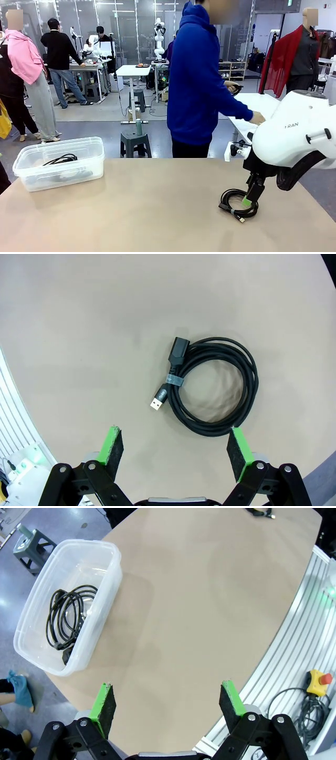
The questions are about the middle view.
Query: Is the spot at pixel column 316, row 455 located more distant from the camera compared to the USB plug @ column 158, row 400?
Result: yes
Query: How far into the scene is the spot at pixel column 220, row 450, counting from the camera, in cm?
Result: 27.2 cm
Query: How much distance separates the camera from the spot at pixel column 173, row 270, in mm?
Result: 219 mm
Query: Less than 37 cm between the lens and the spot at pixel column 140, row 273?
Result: yes
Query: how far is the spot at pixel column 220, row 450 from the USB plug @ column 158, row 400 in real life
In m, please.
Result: 0.127 m
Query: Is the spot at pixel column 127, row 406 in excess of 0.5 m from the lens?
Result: no
